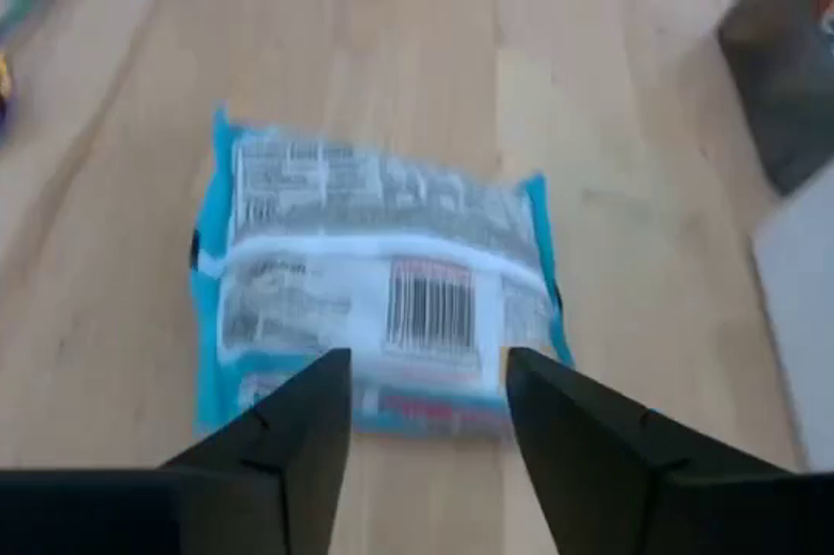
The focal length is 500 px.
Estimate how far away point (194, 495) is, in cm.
3.7
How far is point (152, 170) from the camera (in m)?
0.217
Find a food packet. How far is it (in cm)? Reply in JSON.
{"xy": [376, 279], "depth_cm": 15.7}
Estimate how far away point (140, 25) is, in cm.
25.6
